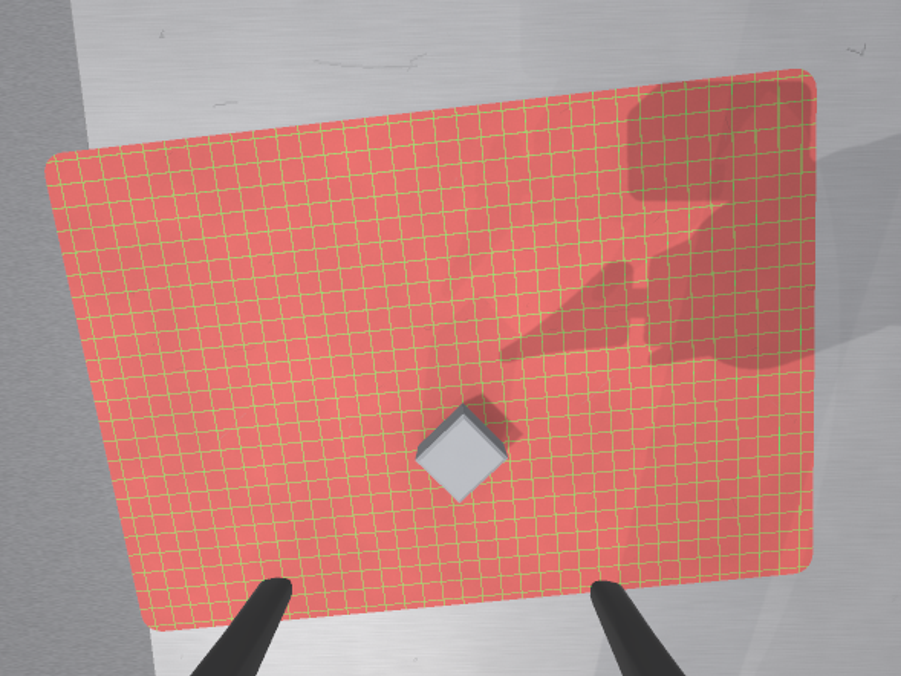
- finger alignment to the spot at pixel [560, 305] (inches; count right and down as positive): [2, -2]
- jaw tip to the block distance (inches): 4
